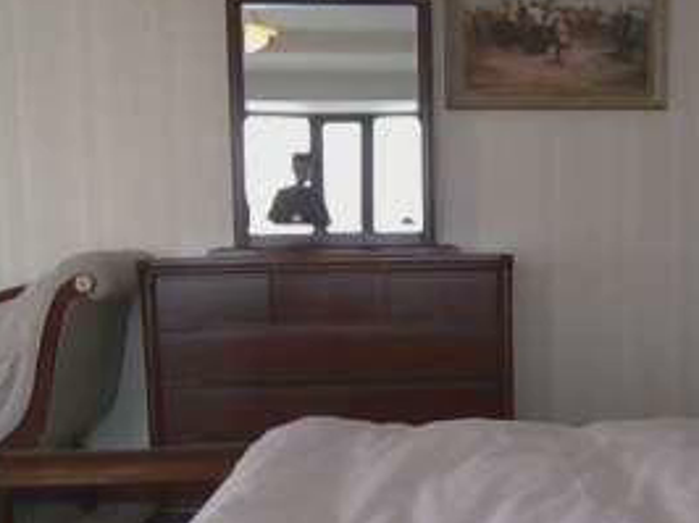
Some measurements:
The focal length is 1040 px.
1. closer one? the spot at pixel (x=387, y=503) / the spot at pixel (x=1, y=243)
A. the spot at pixel (x=387, y=503)
B. the spot at pixel (x=1, y=243)
A.
2. For the spot at pixel (x=571, y=500) and the spot at pixel (x=476, y=40), which is farther from the camera?
A. the spot at pixel (x=476, y=40)
B. the spot at pixel (x=571, y=500)
A.
3. I'm wondering how far the spot at pixel (x=258, y=198) is from the spot at pixel (x=571, y=500).
A. 10.08 meters
B. 5.17 meters
C. 2.65 meters
D. 19.65 meters
C.
4. From the camera's point of view, is the spot at pixel (x=258, y=198) more than 5.2 meters away?
A. No
B. Yes
A.
5. Give me the range from the camera to the spot at pixel (x=295, y=90).
A. 6.44 meters
B. 11.04 meters
C. 3.75 meters
D. 2.19 meters
C.
6. What depth does the camera see the spot at pixel (x=374, y=114) at?
A. 2.52 meters
B. 3.75 meters
C. 5.58 meters
D. 1.69 meters
B.
7. Can you measure the spot at pixel (x=387, y=503) to the spot at pixel (x=374, y=114)?
A. 3.90 meters
B. 2.58 meters
B.
